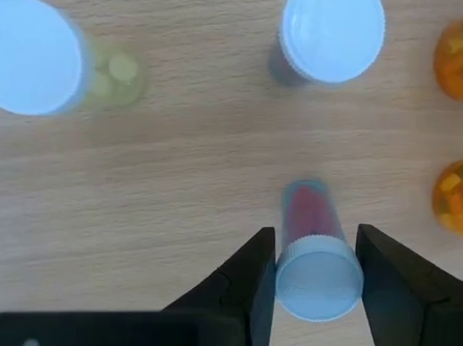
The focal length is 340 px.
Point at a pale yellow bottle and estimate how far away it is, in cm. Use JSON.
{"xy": [22, 53], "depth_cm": 7.4}
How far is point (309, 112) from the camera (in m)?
0.15
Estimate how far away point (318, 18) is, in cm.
8.1
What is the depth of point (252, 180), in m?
0.15
